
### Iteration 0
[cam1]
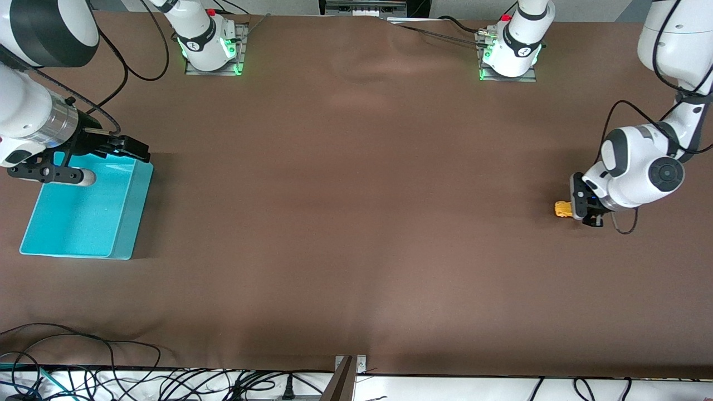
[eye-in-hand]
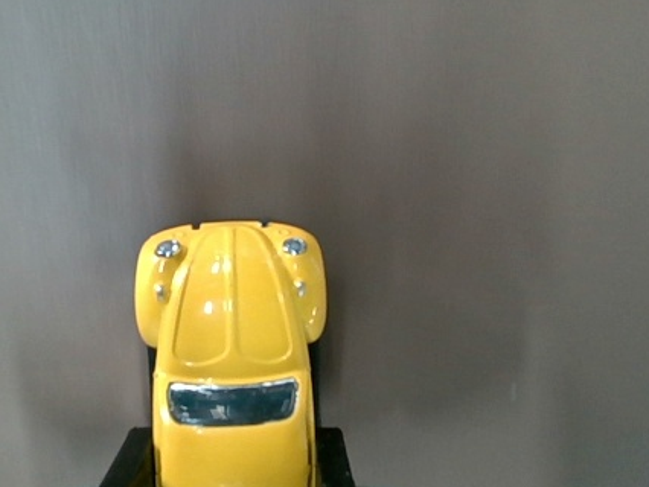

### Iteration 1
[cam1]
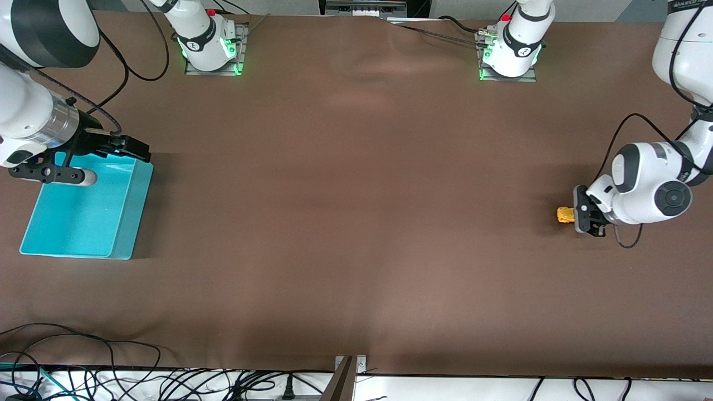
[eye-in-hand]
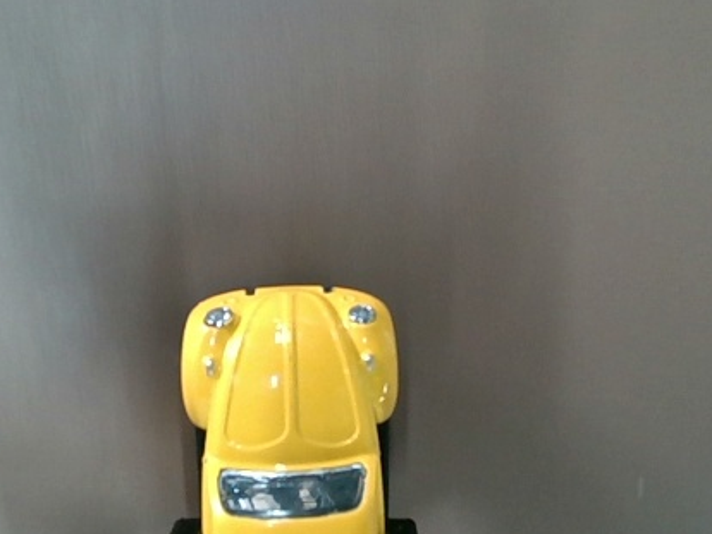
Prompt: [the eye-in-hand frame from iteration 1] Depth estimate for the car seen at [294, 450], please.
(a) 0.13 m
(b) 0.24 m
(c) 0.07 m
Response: (a) 0.13 m

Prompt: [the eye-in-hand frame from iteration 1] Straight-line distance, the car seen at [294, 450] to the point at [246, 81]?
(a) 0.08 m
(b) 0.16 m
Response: (a) 0.08 m

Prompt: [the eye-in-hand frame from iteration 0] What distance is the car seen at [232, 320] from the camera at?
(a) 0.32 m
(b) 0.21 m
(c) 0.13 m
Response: (c) 0.13 m

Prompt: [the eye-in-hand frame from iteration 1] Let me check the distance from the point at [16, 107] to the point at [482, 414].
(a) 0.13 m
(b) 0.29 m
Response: (a) 0.13 m

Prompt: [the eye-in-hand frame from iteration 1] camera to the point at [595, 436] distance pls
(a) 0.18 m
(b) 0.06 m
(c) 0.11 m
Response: (a) 0.18 m

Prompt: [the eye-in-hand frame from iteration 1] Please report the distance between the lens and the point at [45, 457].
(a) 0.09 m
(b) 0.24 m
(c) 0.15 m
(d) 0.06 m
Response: (c) 0.15 m

